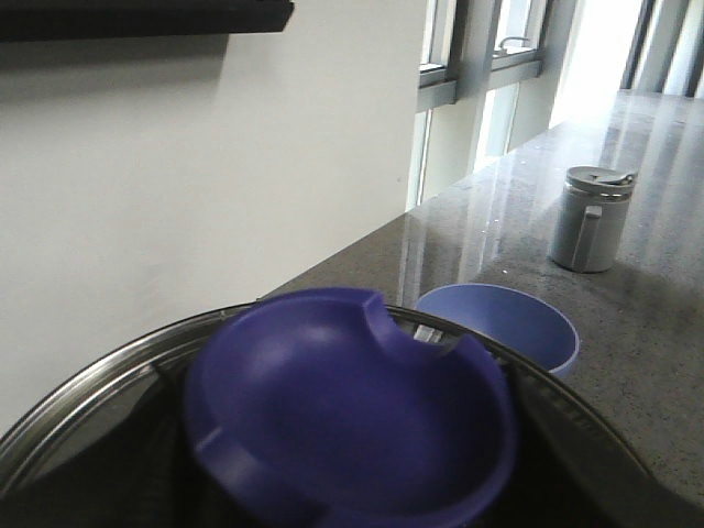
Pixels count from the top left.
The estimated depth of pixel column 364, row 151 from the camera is 71.5 cm.
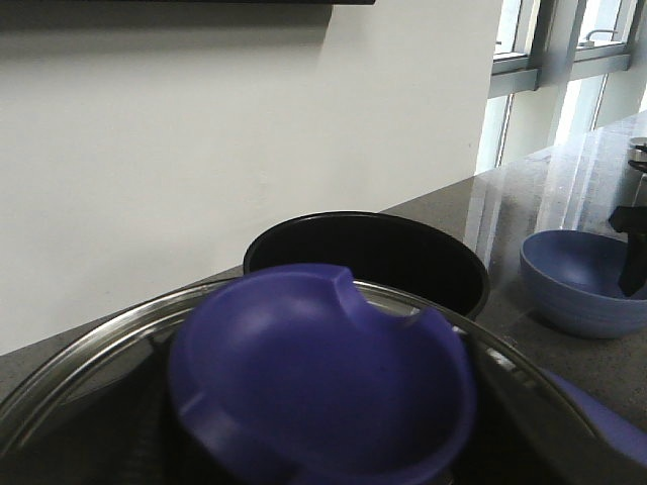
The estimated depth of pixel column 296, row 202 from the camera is 64.2 cm.
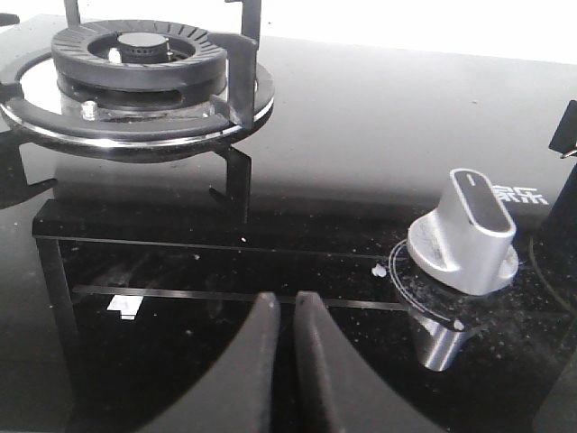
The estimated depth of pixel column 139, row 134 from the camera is 26.2 cm.
